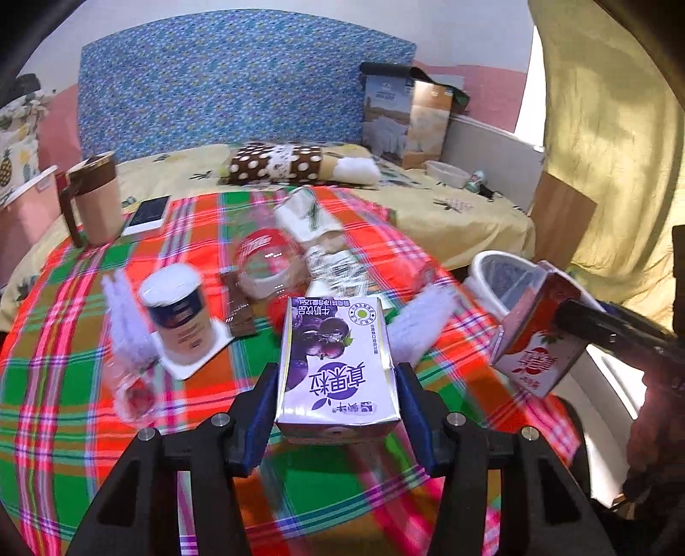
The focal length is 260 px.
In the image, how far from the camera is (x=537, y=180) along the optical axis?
83.7cm

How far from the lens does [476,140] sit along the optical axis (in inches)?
41.36

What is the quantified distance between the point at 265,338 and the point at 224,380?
50 mm

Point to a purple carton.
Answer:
(336, 364)

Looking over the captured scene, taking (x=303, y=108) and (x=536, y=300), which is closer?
(x=536, y=300)

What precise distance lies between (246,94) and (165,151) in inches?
19.91

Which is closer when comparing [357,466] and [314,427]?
[314,427]

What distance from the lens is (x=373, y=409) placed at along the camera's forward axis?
0.096m

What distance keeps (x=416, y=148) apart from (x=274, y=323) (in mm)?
1308

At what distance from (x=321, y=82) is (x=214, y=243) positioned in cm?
135.4

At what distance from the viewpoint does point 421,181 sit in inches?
40.47

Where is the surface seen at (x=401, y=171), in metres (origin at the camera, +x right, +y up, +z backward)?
(0.289, 0.606, -1.116)

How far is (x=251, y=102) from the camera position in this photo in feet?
3.305

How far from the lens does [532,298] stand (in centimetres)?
12.2

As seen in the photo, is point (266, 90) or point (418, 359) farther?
point (266, 90)

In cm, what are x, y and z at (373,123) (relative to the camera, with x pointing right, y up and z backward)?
(18.8, 97.6, -121.4)

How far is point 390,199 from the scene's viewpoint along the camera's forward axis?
74.6 cm

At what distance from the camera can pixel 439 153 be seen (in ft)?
4.053
